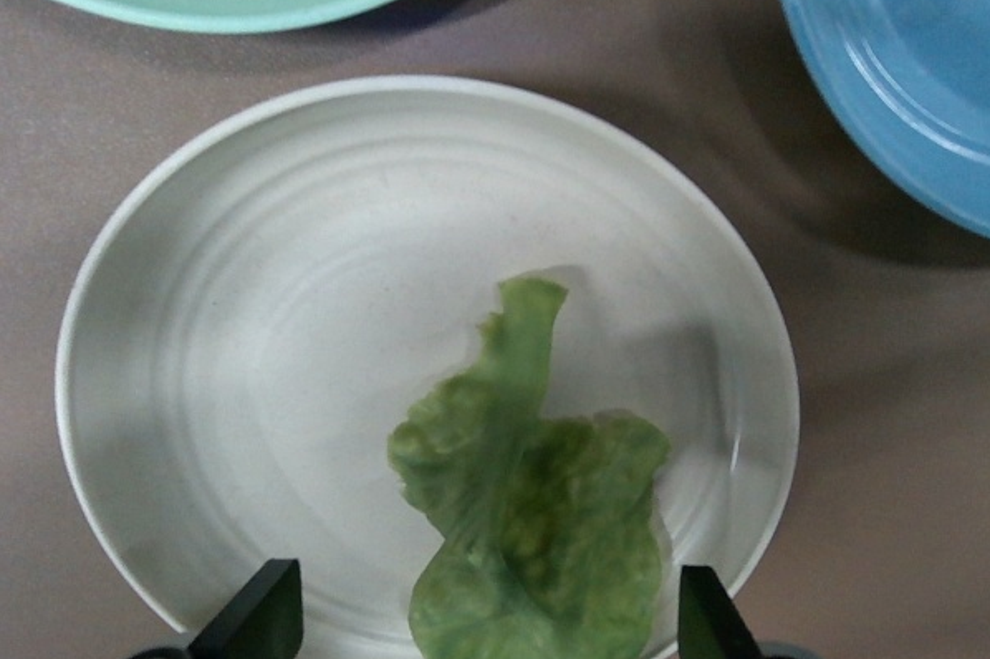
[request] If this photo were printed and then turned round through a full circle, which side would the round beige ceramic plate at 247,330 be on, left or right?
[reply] left
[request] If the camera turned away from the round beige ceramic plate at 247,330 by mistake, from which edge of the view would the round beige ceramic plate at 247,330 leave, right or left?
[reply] left
